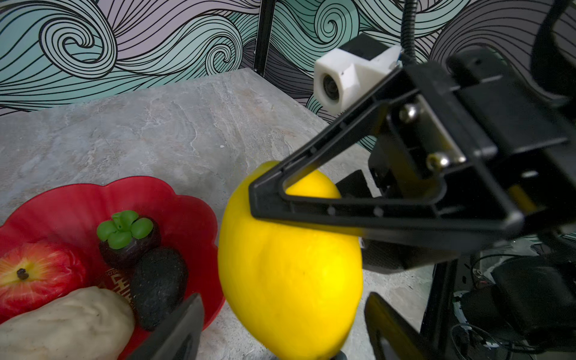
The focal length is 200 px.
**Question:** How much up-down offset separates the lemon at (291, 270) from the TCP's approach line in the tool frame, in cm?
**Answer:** up 2.8

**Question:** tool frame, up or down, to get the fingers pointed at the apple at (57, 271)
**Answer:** down

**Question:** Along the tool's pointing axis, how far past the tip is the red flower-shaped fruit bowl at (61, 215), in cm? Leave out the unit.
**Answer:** 14.2

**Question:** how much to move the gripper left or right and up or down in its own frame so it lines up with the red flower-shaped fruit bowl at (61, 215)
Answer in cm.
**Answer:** left 26.4 and down 5.0

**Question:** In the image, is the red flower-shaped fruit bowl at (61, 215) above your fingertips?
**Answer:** yes

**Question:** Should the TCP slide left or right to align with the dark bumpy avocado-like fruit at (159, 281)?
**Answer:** left

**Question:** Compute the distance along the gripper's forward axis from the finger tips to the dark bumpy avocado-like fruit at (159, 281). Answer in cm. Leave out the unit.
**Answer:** 8.3

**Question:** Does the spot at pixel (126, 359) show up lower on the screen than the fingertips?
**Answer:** yes

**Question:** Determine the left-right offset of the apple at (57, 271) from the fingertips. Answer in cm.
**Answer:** left 20.6

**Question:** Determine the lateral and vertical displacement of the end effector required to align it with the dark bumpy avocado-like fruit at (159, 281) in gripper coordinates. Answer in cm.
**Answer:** left 12.5 and down 8.6

